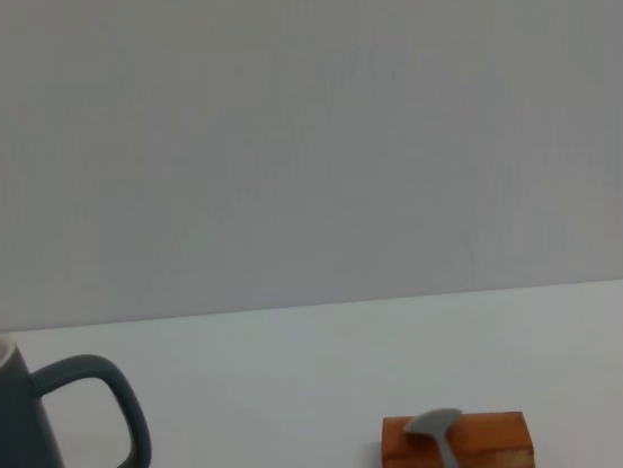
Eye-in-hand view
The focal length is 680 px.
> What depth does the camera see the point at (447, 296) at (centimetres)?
around 50.4 centimetres
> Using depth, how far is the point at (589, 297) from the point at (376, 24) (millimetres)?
around 235 millimetres
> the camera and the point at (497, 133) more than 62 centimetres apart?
nope
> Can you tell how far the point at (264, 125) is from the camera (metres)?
around 0.474 metres
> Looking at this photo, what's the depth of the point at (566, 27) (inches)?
around 17.5 inches
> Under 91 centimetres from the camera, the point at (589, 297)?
yep
